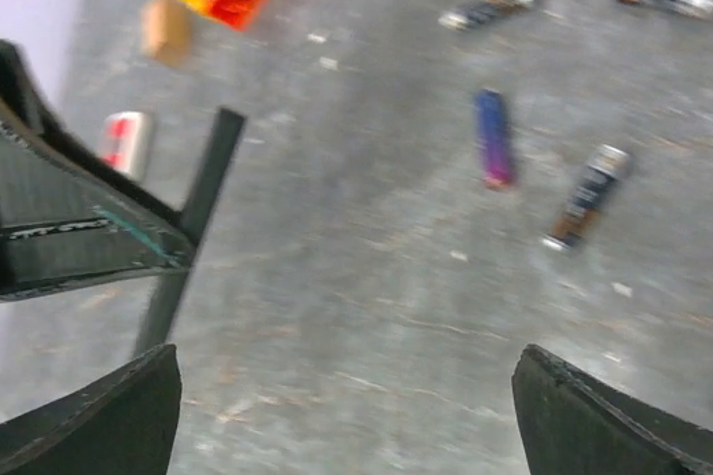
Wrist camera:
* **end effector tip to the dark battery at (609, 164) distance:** 13 cm
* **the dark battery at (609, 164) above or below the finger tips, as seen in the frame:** above
